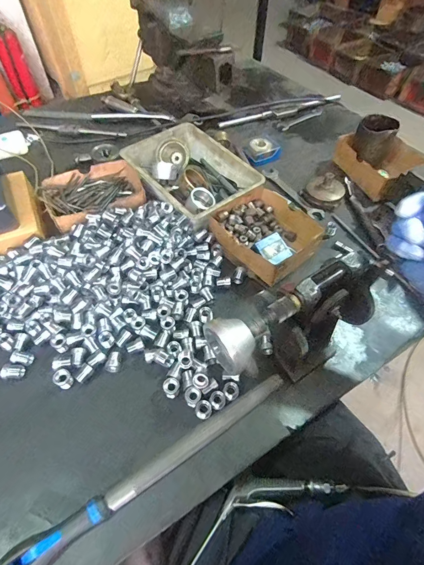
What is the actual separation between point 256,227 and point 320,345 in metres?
0.24

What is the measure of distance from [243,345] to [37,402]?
1.024 ft

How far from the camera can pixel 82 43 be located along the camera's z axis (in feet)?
5.57

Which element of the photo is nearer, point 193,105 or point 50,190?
point 50,190

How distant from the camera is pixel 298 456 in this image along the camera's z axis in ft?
1.61

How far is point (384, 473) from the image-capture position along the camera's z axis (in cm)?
50.2

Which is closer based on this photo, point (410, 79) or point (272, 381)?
point (272, 381)

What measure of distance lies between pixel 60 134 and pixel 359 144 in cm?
67.8

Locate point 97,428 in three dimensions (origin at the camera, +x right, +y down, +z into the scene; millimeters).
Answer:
(-146, 186, 408)

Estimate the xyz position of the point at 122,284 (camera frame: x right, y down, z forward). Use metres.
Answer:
(-0.139, 0.002, 0.495)

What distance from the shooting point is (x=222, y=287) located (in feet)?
1.70

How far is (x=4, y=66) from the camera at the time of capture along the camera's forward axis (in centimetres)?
176.6

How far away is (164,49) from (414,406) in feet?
4.31

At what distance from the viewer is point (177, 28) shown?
80.1 cm

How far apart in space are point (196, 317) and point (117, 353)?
12.2 centimetres

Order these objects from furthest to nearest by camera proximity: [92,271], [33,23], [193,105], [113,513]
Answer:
[33,23] → [193,105] → [92,271] → [113,513]

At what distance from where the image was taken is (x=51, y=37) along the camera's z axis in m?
1.75

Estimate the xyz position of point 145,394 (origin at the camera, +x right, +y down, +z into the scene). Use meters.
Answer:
(-0.088, 0.149, 0.426)

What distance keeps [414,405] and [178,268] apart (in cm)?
97.8

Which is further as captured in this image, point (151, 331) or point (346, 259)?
point (151, 331)

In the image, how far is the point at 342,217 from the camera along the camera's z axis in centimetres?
62.8

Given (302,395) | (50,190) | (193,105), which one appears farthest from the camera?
(193,105)

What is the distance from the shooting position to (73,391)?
0.43 meters
